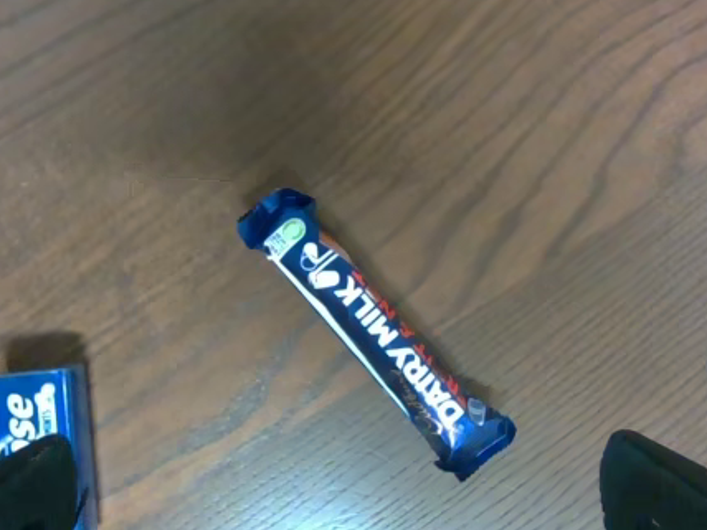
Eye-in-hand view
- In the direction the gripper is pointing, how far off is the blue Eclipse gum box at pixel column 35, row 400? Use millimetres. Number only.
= 114
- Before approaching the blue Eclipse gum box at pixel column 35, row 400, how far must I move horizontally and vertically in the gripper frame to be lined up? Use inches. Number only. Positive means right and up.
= [-5.0, -2.8]
